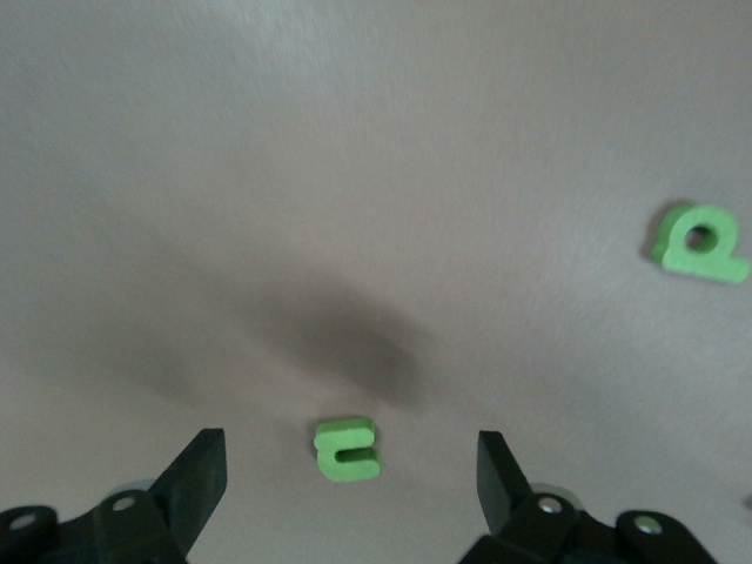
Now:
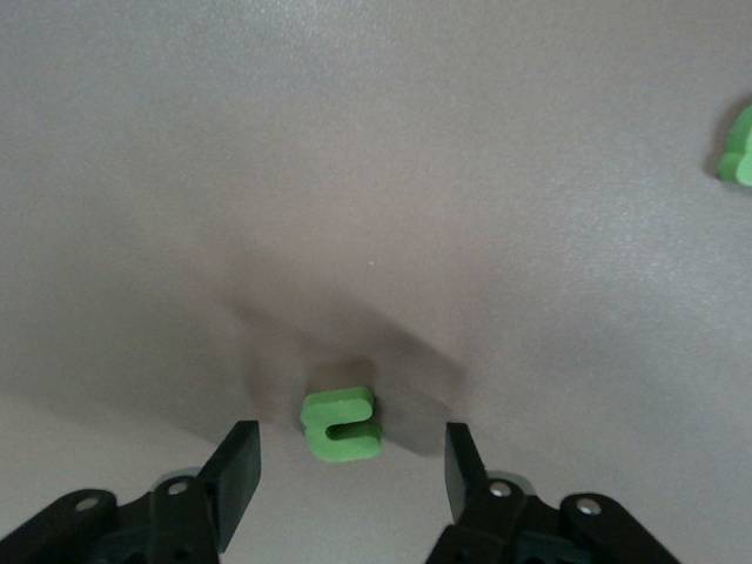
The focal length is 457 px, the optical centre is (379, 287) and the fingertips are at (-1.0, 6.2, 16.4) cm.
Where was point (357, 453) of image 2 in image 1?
[359, 474]
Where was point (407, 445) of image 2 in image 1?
[401, 469]
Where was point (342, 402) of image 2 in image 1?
[349, 430]
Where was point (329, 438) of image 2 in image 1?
[337, 461]
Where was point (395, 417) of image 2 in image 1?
[393, 444]
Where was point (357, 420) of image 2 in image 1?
[361, 446]
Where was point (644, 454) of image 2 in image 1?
[598, 481]
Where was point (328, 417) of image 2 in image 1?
[337, 443]
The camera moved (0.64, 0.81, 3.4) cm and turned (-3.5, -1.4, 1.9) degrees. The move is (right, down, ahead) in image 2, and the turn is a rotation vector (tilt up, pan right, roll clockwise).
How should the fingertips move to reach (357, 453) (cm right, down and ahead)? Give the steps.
In image 1: (359, 474)
Lens distortion: small
Corrected for the turn = (359, 474) rotated by (3.5, 1.4, -1.9) degrees = (376, 442)
Parallax in x = 376 − 357 = 19 px
Pixels from centre = 376 − 379 = -3 px
Depth = (focal length × move right − pixels from centre × move ahead) ÷ parallax = (457 × 0.64 − (-3) × 3.4) ÷ 19 = (292.48 − (-10.2)) ÷ 19 = 302.68 ÷ 19 = 15.9 cm
Right of the camera = (x − centre x) × depth ÷ focal length = (357 − 379) × 15.9 ÷ 457 = -0.8 cm
Down from the camera = (y − centre y) × depth ÷ focal length = (453 − 287) × 15.9 ÷ 457 = 5.8 cm
From the fingertips = (right, down, depth) − fingertips = (-0.8, 5.8, 15.9) − (-1.0, 6.2, 16.4) = (0.2, -0.4, -0.5) cm
Between the fingers? yes
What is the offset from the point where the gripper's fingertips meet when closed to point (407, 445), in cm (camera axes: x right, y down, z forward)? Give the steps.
In image 1: (401, 469)
Lens distortion: small
Corrected for the turn = (401, 469) rotated by (3.5, 1.4, -1.9) degrees = (417, 437)
Parallax in x = 417 − 407 = 10 px
Pixels from centre = 417 − 379 = 38 px
Depth = (focal length × move right − pixels from centre × move ahead) ÷ parallax = (457 × 0.64 − 38 × 3.4) ÷ 10 = (292.48 − 129.2) ÷ 10 = 163.28 ÷ 10 = 16.3 cm
Right of the camera = (x − centre x) × depth ÷ focal length = (407 − 379) × 16.3 ÷ 457 = 1.0 cm
Down from the camera = (y − centre y) × depth ÷ focal length = (445 − 287) × 16.3 ÷ 457 = 5.6 cm
From the fingertips = (right, down, depth) − fingertips = (1.0, 5.6, 16.3) − (-1.0, 6.2, 16.4) = (2.0, -0.6, -0.1) cm
Between the fingers? maybe
